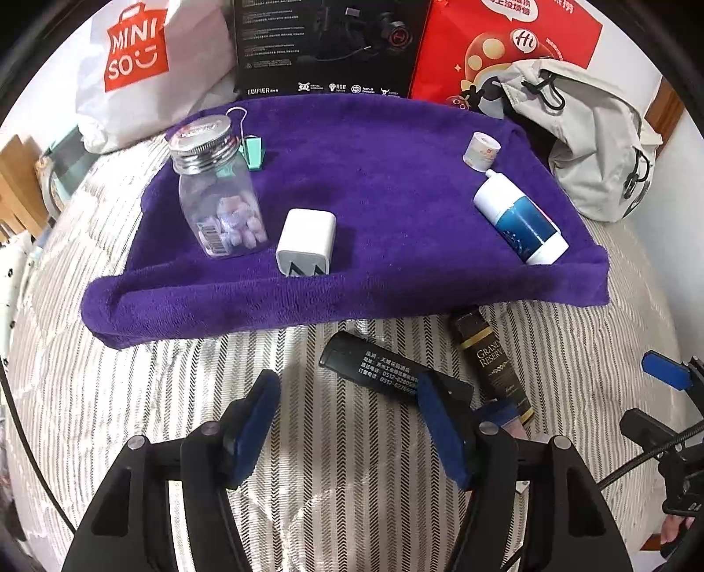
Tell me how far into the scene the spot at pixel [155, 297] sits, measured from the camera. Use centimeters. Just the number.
10.1
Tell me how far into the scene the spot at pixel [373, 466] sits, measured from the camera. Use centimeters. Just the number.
11.3
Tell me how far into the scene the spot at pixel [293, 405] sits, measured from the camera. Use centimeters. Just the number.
12.4
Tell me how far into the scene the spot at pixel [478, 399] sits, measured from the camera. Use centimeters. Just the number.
13.0
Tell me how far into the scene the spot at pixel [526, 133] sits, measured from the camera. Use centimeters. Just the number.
22.5
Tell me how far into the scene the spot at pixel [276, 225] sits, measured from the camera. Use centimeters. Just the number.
16.3
